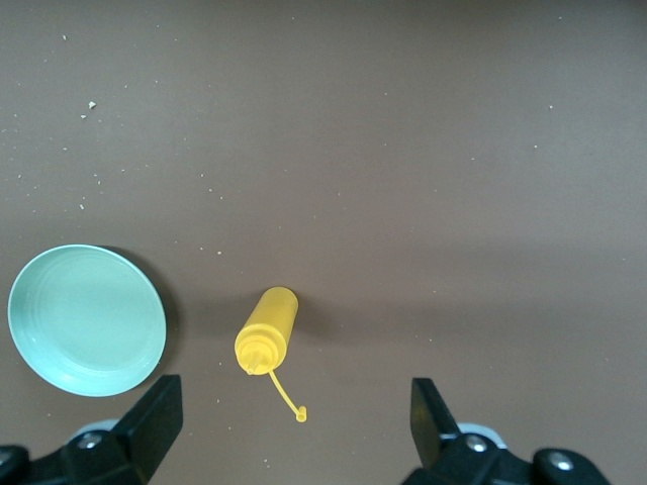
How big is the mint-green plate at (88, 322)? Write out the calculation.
True size ≈ 19.7 cm
Edge pixels: (8, 320), (165, 320)
Size in pixels = 165 − 8 = 157 px
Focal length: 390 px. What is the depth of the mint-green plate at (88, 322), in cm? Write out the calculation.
Distance from the camera = focal length × true size ÷ size in pixels = 390 × 19.7 ÷ 157 = 48.9 cm
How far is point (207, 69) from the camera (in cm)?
44.5
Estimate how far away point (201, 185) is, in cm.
46.9
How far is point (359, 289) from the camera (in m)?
0.482
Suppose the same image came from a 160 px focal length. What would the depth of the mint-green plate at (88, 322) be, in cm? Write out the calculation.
Distance from the camera = focal length × true size ÷ size in pixels = 160 × 19.7 ÷ 157 = 20.1 cm
